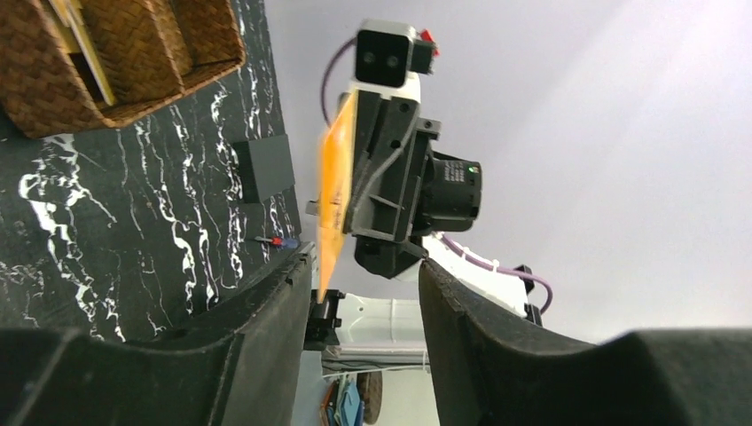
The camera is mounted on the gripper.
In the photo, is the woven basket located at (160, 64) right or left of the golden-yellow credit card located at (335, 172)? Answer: left
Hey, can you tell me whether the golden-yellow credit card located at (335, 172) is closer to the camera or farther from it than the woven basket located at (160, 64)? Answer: closer
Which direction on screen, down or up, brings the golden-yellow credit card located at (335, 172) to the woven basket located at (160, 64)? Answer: up
